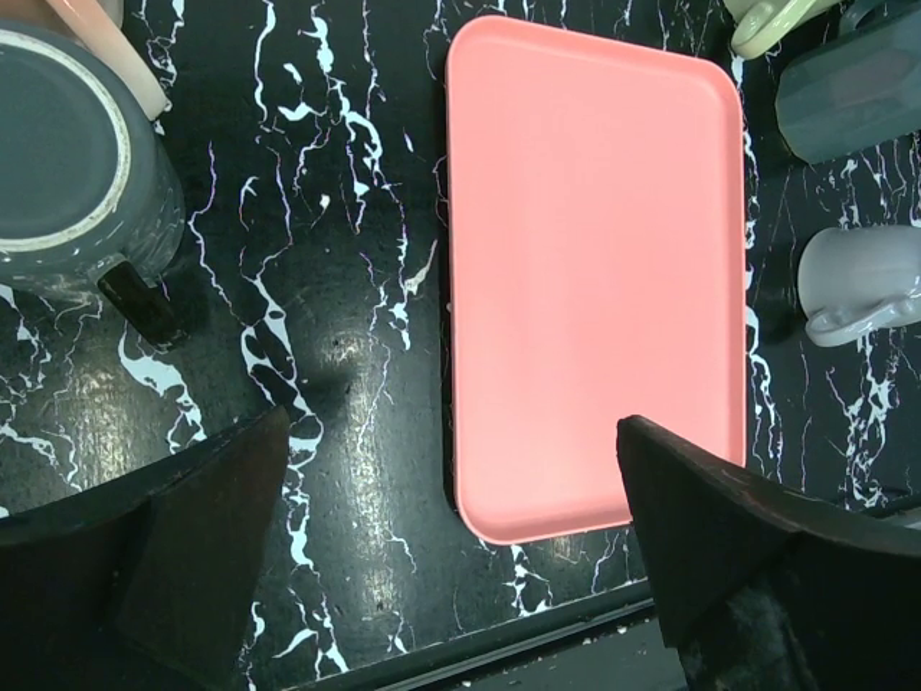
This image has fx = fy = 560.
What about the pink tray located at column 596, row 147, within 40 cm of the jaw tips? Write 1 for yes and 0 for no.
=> 1
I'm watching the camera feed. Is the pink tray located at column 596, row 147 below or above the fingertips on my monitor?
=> In the picture, the pink tray located at column 596, row 147 is above the fingertips.
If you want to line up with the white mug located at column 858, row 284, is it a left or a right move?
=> To grasp the white mug located at column 858, row 284, the jaws have to slide right.
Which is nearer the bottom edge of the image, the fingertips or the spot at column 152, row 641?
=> The spot at column 152, row 641 is closer to the bottom edge than the fingertips.
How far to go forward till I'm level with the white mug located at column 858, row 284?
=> The axial distance from the jaws to the white mug located at column 858, row 284 is 21.4 cm.
